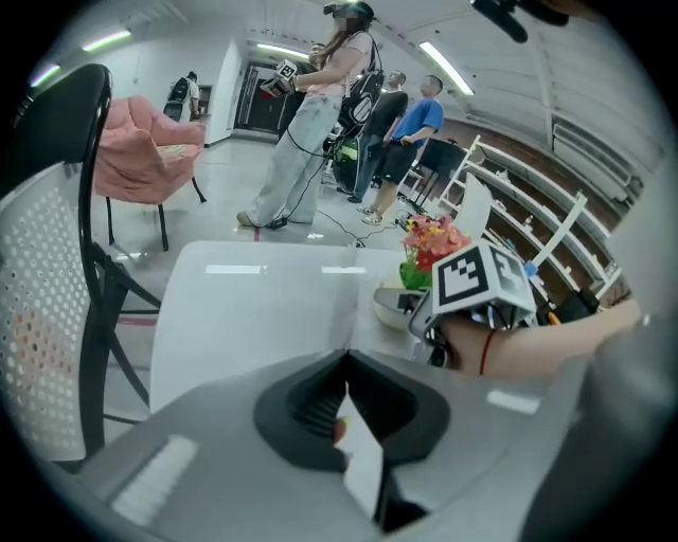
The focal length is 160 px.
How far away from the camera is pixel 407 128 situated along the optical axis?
1.133m

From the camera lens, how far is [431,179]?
125.31 inches

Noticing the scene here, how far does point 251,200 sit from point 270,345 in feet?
4.779

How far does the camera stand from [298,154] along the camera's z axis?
743mm

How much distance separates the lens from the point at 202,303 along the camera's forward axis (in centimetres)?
17.8

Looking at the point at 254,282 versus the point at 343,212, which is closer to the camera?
the point at 254,282

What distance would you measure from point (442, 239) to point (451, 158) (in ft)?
12.902

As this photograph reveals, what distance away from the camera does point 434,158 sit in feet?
9.386

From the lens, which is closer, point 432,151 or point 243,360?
point 243,360

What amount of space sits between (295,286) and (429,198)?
13.550 ft

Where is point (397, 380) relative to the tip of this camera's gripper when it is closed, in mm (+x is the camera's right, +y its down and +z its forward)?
(17, -1, -46)

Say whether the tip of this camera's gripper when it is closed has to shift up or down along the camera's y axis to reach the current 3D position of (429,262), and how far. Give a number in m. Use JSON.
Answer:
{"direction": "up", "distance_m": 0.064}

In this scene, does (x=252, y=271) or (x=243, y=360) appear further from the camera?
(x=252, y=271)

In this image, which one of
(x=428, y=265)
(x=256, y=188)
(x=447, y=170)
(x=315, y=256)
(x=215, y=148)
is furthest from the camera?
(x=447, y=170)

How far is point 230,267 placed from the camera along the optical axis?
0.775 ft

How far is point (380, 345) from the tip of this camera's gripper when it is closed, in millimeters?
158

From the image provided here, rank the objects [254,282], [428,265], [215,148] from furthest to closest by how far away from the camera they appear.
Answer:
[215,148], [254,282], [428,265]

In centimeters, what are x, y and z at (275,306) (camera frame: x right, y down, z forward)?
(-10.1, 5.4, 22.4)

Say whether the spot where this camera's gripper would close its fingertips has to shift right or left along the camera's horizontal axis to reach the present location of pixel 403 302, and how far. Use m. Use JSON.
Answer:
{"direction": "right", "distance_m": 0.068}

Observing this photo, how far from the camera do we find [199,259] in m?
0.218

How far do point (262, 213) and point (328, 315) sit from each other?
3.160 feet

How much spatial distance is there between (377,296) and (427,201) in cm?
407.6

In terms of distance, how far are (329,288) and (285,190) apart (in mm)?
847

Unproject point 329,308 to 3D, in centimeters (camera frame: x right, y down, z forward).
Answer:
(-2.3, 6.4, 25.8)

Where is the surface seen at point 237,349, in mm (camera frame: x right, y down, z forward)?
(-129, 98, 162)

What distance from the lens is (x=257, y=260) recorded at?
0.269 metres

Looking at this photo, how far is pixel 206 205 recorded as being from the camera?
3.163 feet
